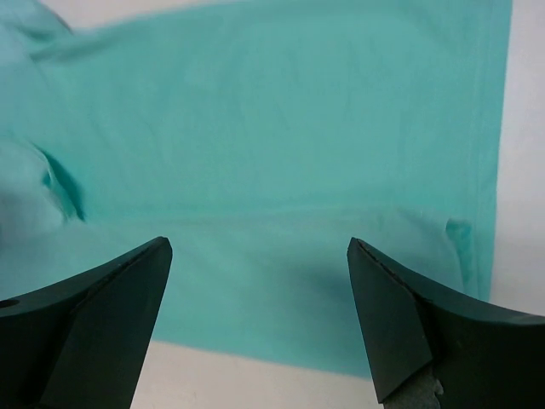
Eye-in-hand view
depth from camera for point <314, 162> ~26.0 centimeters
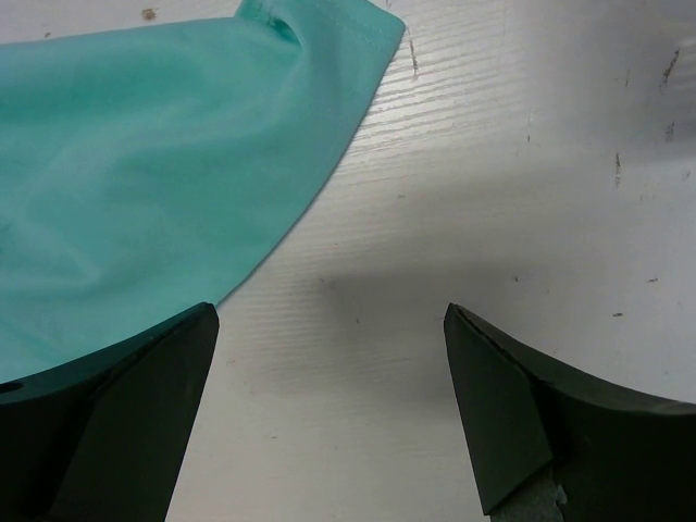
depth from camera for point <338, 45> ~19.2 centimeters
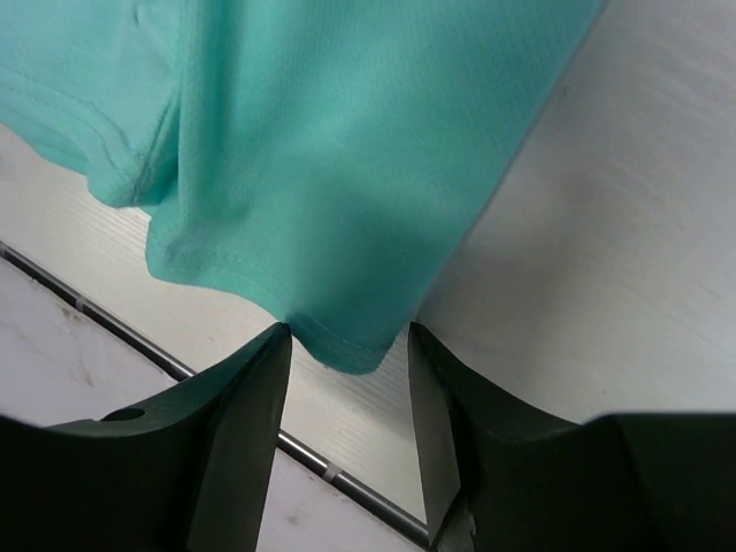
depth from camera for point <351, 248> ~12.6 centimeters
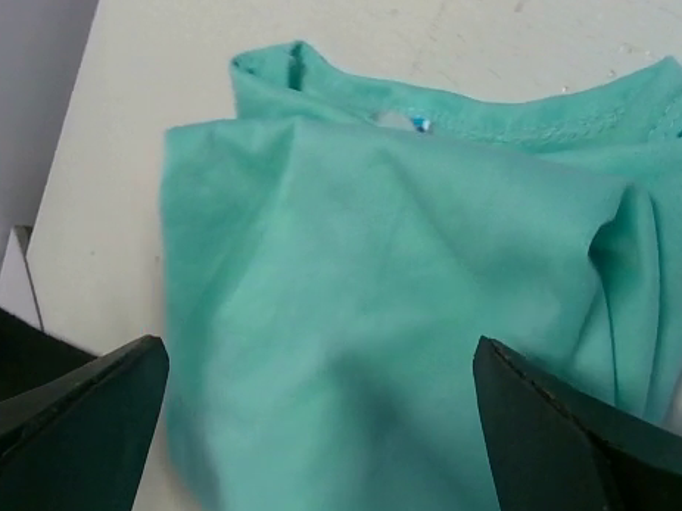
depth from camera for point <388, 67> ~23.8 centimeters
